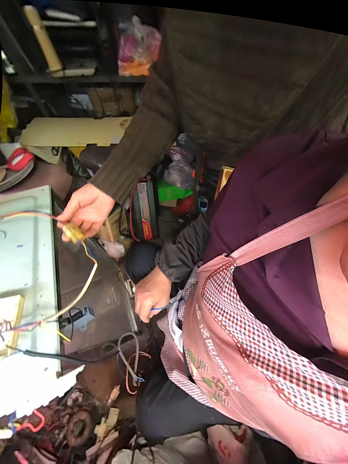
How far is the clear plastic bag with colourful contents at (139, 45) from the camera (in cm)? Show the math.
Opposite edges: (135, 15), (135, 76)
True span ≈ 36.6 cm
Apparent span = 76 - 15 = 61 px
Focal length ≈ 150 px
Depth = focal length · true span / apparent span = 150 · 36.6 / 61 = 90.0 cm
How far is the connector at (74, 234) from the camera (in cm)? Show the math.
Opposite edges: (65, 223), (81, 242)
True span ≈ 5.1 cm
Apparent span = √((81 - 65)² + (242 - 223)²) = 25 px
Depth = focal length · true span / apparent span = 150 · 5.1 / 25 = 30.6 cm
